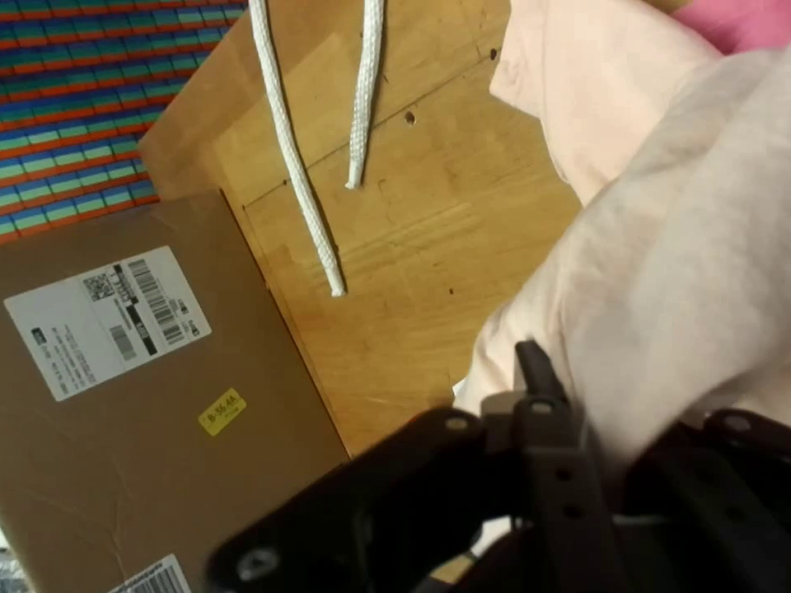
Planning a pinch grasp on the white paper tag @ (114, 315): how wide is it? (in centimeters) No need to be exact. 10 cm wide.
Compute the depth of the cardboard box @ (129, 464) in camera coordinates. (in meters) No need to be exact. Close to 0.57 m.
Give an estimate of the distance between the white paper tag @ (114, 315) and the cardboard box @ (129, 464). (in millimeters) About 142 mm.
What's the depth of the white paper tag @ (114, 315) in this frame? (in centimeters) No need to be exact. The white paper tag @ (114, 315) sits about 58 cm away.
